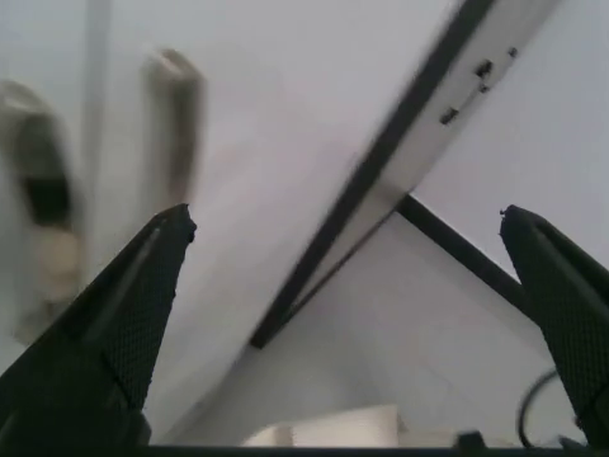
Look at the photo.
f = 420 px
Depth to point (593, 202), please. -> 37.2 in
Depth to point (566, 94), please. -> 34.0 in
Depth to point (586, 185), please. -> 36.8 in
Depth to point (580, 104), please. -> 34.0 in
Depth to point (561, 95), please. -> 34.2 in
